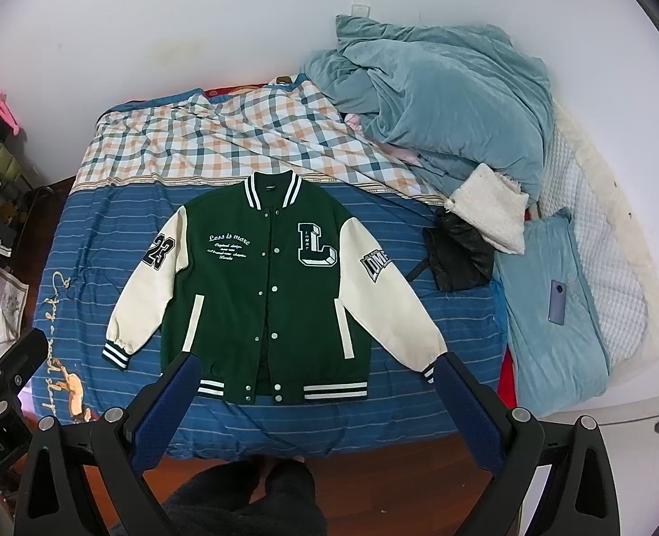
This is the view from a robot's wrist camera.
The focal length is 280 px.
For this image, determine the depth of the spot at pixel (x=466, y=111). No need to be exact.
53 centimetres
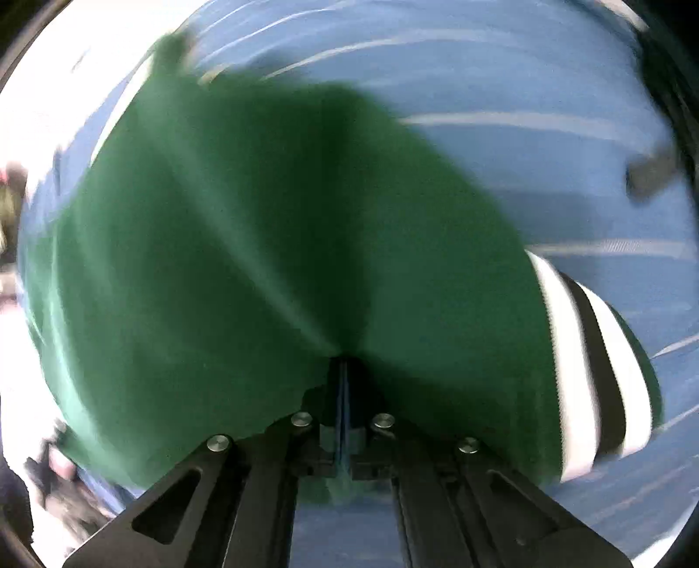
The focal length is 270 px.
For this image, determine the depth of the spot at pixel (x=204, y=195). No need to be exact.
12 centimetres
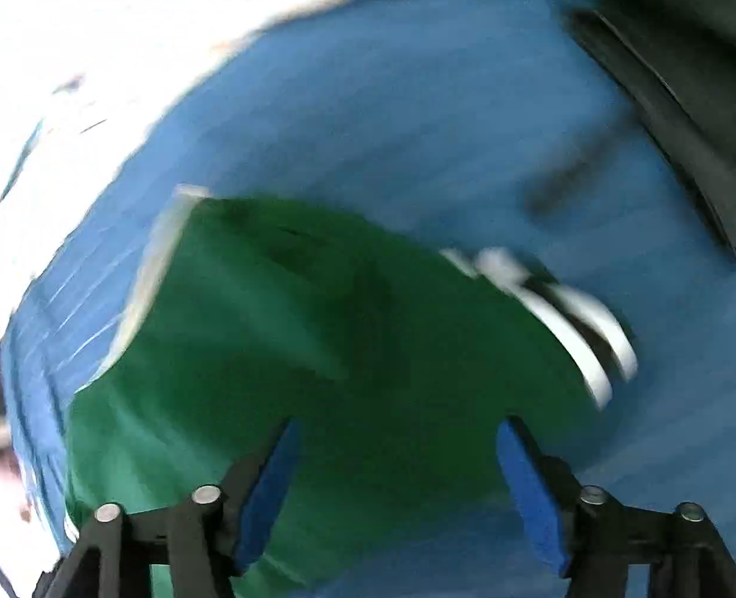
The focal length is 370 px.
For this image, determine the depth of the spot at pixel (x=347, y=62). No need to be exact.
27 centimetres
